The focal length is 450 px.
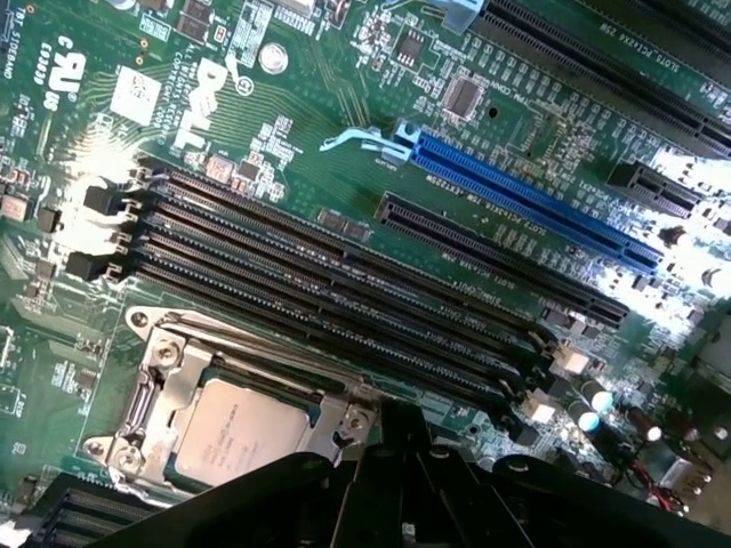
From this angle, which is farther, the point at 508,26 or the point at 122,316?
the point at 122,316

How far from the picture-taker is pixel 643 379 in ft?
0.550

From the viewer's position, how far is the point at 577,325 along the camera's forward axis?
157 millimetres

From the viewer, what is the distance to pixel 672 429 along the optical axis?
16.9cm

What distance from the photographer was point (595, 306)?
14.7 cm

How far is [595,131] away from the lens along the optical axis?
0.455 feet

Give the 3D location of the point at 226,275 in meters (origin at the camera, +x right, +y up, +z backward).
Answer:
(-0.044, 0.001, -0.142)

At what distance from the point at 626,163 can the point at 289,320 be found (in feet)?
0.392

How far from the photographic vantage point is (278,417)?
155 millimetres

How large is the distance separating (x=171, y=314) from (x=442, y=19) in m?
0.123

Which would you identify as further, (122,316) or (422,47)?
(122,316)

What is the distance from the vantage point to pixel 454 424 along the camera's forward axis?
16.9cm

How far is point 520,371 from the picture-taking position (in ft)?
0.517

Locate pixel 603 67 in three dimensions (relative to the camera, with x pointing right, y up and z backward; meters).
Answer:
(0.066, 0.059, -0.123)

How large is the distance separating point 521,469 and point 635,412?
99mm

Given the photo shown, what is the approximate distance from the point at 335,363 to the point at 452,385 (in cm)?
4.2

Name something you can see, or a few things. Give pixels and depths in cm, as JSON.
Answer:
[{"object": "green motherboard", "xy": [330, 127], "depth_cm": 13.4}, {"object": "metal-framed socket", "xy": [161, 377], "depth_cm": 15.3}, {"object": "cpu", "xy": [237, 432], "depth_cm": 15.6}]

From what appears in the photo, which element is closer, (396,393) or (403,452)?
(403,452)
